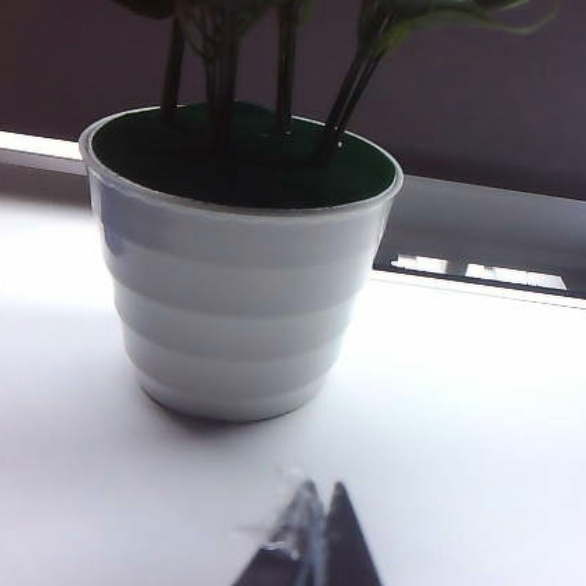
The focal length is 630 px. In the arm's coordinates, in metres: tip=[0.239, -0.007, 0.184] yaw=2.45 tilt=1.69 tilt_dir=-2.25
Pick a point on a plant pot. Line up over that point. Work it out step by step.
Plant pot: at (239, 289)
Going straight down, the gripper lands: below the image
Gap right in the image ≈ -0.051 m
Gap up in the image ≈ 0.185 m
Image right, in the arm's axes = (cos(yaw), sin(yaw)) = (cos(2.45), sin(2.45)) = (-0.770, 0.638)
Image up, in the arm's axes = (-sin(yaw), cos(yaw)) = (-0.638, -0.770)
Move = gap right * image right + gap up * image up = -0.051 * (-0.770, 0.638) + 0.185 * (-0.638, -0.770) = (-0.079, -0.175) m
Target = tip + move = (0.239, -0.007) + (-0.079, -0.175) = (0.160, -0.182) m
Length of the move = sqrt((-0.079)^2 + (-0.175)^2) = 0.192 m
Lined up before moving (within 0.02 m)? 0.192 >= 0.02, so no
